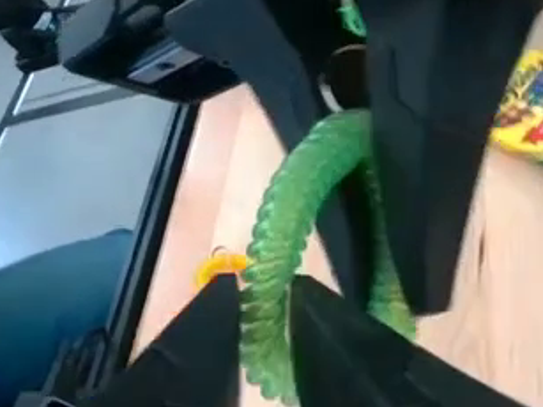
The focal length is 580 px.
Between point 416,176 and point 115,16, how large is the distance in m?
0.095

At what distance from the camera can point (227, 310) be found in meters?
0.086

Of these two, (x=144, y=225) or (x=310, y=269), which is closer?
(x=310, y=269)

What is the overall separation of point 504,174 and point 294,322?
29.9cm

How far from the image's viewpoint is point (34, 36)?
25.88 inches

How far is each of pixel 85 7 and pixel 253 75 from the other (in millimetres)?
65

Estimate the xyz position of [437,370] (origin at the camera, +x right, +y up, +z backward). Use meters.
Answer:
(0.020, -0.020, -0.071)

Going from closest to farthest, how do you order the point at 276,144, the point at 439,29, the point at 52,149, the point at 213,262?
the point at 439,29 < the point at 213,262 < the point at 276,144 < the point at 52,149

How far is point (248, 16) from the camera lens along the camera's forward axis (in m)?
0.125

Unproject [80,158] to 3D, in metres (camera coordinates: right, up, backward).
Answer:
(-0.679, 0.160, -1.979)

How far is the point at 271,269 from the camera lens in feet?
0.334

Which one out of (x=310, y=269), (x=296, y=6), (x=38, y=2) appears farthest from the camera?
(x=38, y=2)

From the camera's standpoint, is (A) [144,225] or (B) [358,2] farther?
(A) [144,225]

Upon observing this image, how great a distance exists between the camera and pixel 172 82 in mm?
190

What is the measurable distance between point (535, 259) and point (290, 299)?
26.0 cm

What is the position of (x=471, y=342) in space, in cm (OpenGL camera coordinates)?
(10.5, -7.4, -31.6)

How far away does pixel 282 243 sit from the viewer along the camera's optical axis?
103 mm

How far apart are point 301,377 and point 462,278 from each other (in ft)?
0.862

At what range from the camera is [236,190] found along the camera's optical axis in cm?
44.7

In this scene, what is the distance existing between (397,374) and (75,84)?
2414mm

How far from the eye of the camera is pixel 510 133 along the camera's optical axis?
1.199 feet

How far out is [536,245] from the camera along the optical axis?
332mm

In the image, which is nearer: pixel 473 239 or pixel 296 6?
pixel 296 6
